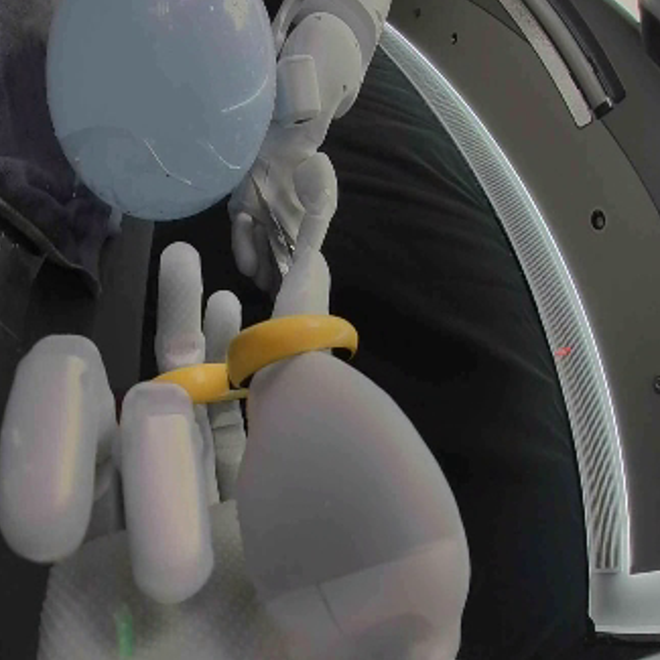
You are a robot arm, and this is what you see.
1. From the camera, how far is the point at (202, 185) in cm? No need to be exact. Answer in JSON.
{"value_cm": 18}
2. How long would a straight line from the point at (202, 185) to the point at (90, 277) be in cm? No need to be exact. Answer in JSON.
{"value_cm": 12}
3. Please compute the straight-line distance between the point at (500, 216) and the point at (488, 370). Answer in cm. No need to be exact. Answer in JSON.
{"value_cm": 80}
